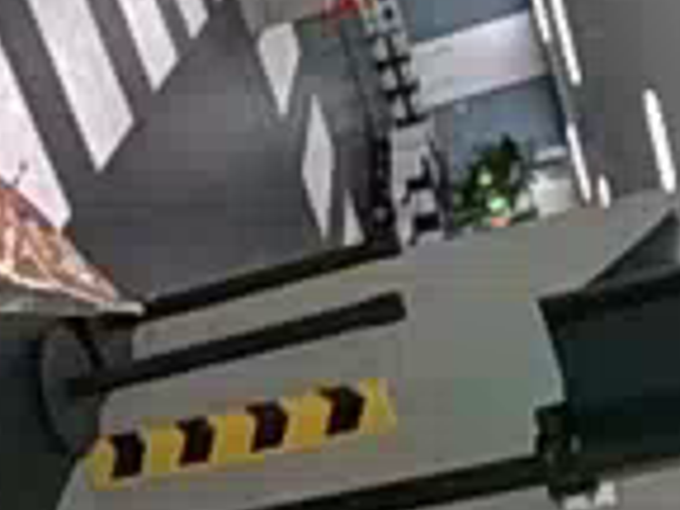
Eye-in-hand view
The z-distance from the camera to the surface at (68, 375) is 2.553m.
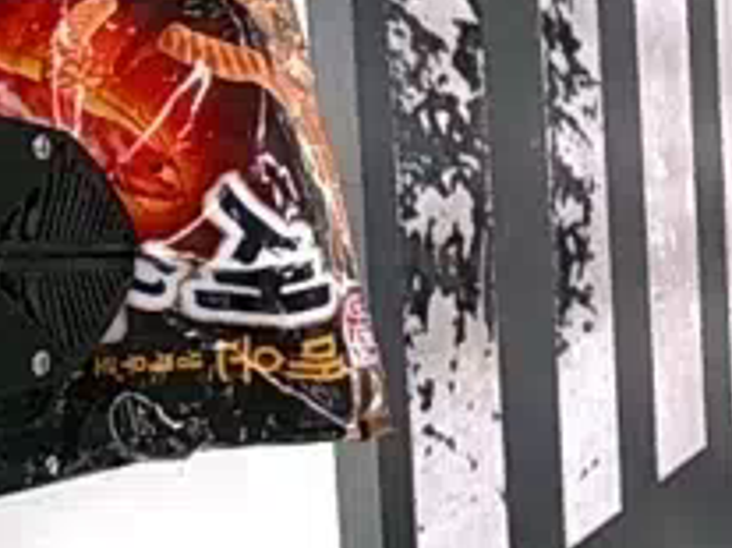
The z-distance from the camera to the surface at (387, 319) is 1.804m.
